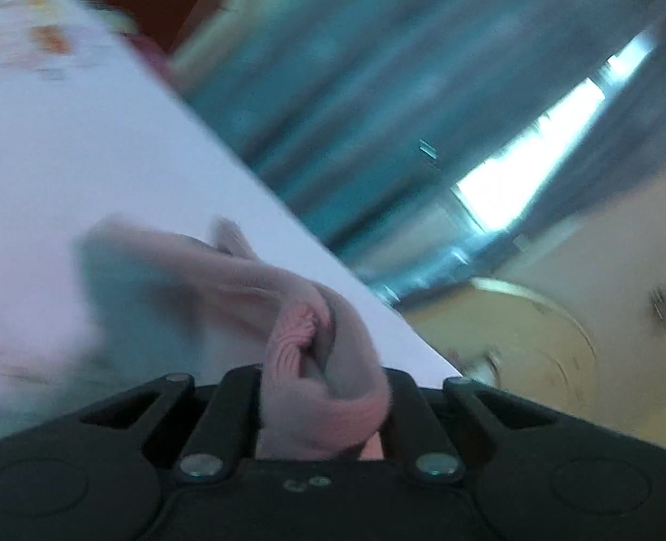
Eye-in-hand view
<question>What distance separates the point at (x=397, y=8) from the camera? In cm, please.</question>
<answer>106.5</answer>
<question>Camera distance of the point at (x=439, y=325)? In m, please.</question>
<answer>1.674</answer>
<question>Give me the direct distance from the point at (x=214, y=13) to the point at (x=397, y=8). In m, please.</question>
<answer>0.611</answer>
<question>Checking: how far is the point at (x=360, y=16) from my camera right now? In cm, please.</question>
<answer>108.3</answer>
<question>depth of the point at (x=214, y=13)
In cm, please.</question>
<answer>110.1</answer>
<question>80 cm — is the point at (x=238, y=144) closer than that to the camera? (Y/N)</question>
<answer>N.</answer>
